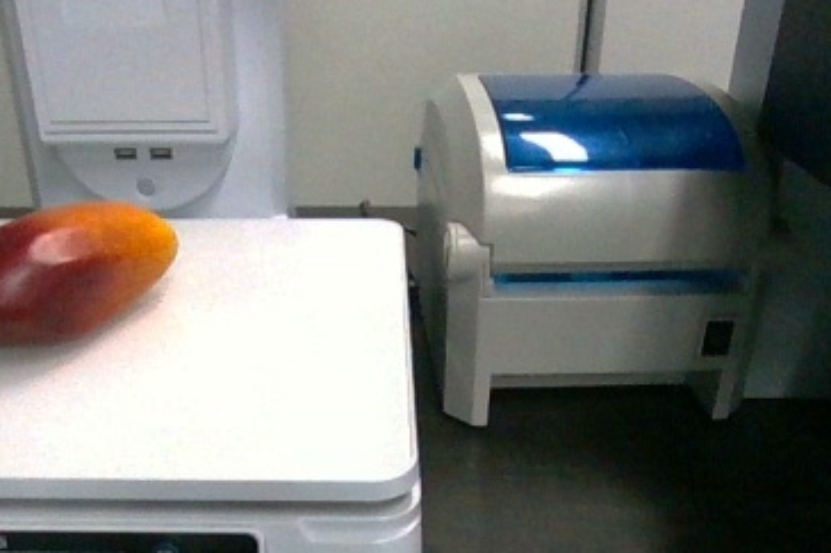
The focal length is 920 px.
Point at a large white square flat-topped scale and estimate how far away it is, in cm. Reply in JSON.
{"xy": [265, 488], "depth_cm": 34.2}
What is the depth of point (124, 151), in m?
0.623
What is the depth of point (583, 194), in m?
0.472
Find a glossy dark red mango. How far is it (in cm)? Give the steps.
Location: (58, 271)
Edges: (45, 211), (69, 341)
Apparent size = sqrt((69 - 45)**2 + (341 - 211)**2) = 132 px
Real size ~ 6.0 cm
Depth = focal length * real size / apparent size = 920 * 6.0 / 132 = 41.8 cm
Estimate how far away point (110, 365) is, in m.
0.417
